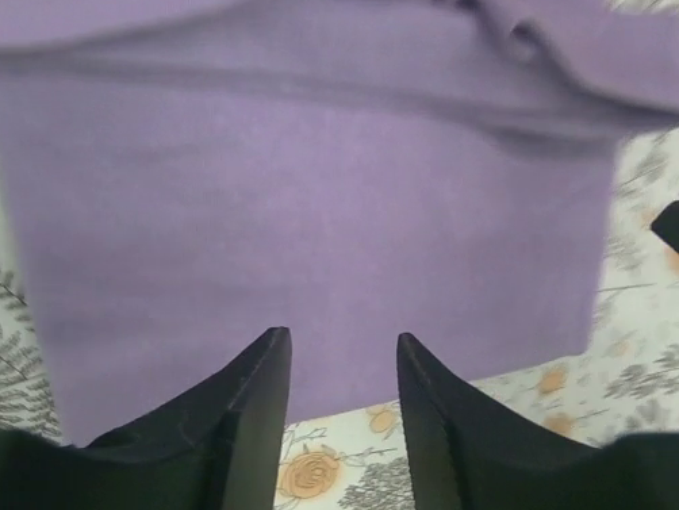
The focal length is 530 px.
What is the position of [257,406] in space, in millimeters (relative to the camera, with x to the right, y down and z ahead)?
(-16, 29, 100)

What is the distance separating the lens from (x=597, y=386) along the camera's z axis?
0.30 meters

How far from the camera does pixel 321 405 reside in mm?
238

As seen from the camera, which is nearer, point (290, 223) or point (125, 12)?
point (125, 12)

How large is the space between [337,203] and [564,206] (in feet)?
0.39

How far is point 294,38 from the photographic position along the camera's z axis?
184 mm

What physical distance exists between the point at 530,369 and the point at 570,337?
1.12 inches

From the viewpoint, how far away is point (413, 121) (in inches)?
8.44

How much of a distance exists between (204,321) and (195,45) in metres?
0.10

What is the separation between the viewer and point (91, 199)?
0.605ft

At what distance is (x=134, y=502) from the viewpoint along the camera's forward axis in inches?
1.86

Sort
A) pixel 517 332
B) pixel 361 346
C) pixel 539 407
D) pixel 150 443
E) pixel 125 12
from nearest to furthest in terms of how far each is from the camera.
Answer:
pixel 150 443 → pixel 125 12 → pixel 361 346 → pixel 517 332 → pixel 539 407

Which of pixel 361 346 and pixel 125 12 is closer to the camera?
pixel 125 12

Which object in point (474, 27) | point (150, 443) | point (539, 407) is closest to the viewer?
point (150, 443)

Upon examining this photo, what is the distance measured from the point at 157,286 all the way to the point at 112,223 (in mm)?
28

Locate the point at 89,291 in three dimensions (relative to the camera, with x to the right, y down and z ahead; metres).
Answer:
(-0.090, 0.013, 0.192)

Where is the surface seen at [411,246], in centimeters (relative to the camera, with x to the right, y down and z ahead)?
(3.1, -0.3, 23.0)

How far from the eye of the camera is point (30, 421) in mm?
196

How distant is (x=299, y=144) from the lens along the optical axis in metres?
0.20

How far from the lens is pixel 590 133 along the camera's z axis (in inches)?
8.74

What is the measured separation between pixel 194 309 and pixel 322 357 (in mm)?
60

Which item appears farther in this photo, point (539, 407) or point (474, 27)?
point (539, 407)
